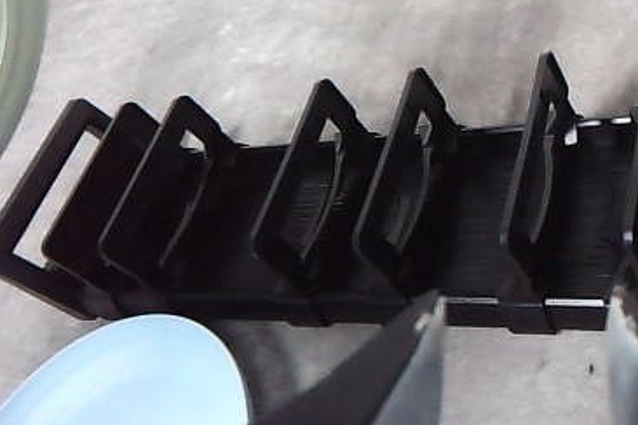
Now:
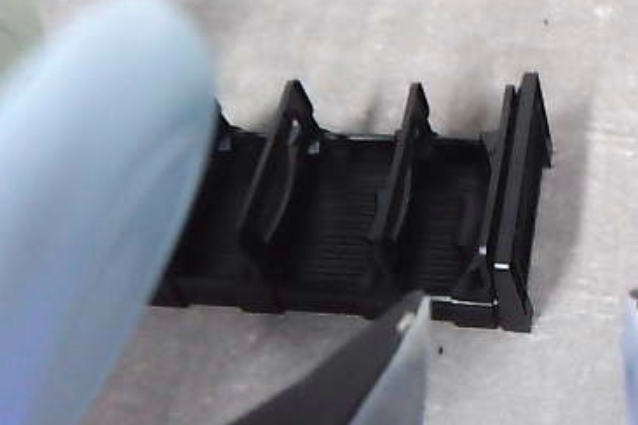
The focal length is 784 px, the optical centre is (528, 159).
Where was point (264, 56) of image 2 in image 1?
[401, 62]
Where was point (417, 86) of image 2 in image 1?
[548, 57]
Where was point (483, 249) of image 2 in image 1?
[629, 236]
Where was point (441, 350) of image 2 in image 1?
[592, 369]
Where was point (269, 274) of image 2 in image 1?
[400, 285]
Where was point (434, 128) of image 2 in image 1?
[578, 110]
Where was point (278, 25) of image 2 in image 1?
[416, 29]
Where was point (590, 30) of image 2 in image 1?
out of view
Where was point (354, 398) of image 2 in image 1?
on the gripper
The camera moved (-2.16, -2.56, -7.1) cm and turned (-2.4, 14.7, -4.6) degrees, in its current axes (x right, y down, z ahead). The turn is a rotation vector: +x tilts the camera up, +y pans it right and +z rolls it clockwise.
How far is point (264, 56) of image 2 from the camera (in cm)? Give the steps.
In image 1: (401, 62)
Lens distortion: small
With the camera's turn undone = (401, 62) rotated by (2.4, -14.7, 4.6) degrees = (190, 0)
Disparity in x = 190 − 264 = -74 px
Pixels from centre = 190 − 528 = -338 px
Depth = (focal length × move right − pixels from centre × move ahead) ÷ disparity = (784 × (-2.16) − (-338) × (-7.1)) ÷ (-74) = (-1693.44 − 2399.8) ÷ (-74) = -4093.24 ÷ (-74) = 55.3 cm
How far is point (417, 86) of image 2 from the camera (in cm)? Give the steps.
In image 1: (548, 57)
Lens distortion: small
With the camera's turn undone = (548, 57) rotated by (2.4, -14.7, 4.6) degrees = (353, 14)
Disparity in y = 14 − 86 = -72 px
Pixels from centre = 14 − 159 = -145 px
Depth = (focal length × move down − pixels from centre × move ahead) ÷ disparity = (784 × (-2.56) − (-145) × (-7.1)) ÷ (-72) = (-2007.04 − 1029.5) ÷ (-72) = -3036.54 ÷ (-72) = 42.2 cm
